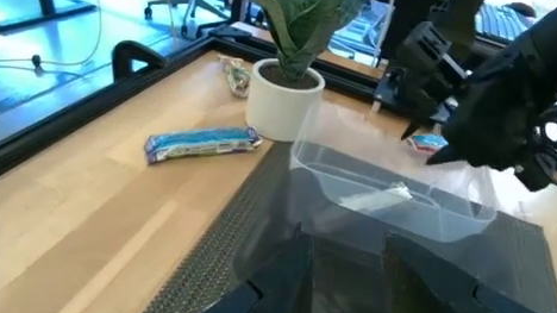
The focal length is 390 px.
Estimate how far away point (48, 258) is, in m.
0.308
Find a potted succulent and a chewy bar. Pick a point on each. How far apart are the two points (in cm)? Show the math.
Potted succulent: at (308, 12), depth ≈ 41.2 cm
Chewy bar: at (218, 141), depth ≈ 45.6 cm
Gap across the image ≈ 17.0 cm
Depth gap = 45.6 - 41.2 = 4.4 cm
Total distance = √(gap across the image² + depth gap²) = √(17.0² + 4.4²) = 17.6 cm
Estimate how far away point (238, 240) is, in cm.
36.7
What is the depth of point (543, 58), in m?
0.293
